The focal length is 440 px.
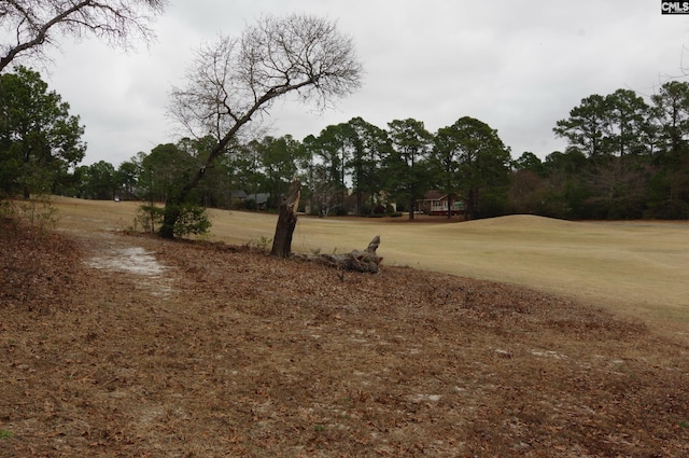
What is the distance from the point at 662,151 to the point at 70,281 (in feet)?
223

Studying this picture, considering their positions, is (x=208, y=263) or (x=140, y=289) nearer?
(x=140, y=289)

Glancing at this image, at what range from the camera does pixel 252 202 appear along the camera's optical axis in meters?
72.8

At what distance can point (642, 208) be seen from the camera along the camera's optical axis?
177ft

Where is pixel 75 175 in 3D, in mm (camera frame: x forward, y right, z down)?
(36156, -21847, -4378)

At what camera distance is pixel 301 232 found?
35.4m

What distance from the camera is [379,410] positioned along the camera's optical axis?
184 inches

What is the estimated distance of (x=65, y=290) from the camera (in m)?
7.80

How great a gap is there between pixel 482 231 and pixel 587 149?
104 feet

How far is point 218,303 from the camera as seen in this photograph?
8.45 m

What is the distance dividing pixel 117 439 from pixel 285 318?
4.48 meters

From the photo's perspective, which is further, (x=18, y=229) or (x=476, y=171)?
(x=476, y=171)

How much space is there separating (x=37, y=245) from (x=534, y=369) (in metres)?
11.9

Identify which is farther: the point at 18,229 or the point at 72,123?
the point at 72,123

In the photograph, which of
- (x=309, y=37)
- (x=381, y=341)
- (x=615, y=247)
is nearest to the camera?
(x=381, y=341)

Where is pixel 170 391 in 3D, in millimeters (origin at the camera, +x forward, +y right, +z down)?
(4645, -1817, 1698)

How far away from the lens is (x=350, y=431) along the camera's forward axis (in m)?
4.17

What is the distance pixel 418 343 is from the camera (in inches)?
290

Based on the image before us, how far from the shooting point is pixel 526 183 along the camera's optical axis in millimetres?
64312

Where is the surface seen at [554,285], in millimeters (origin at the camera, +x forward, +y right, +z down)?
(16391, 7760, 2064)

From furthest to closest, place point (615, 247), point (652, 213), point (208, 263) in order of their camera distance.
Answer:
point (652, 213), point (615, 247), point (208, 263)

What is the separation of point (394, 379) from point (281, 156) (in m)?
68.1

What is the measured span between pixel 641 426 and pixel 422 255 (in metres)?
18.7
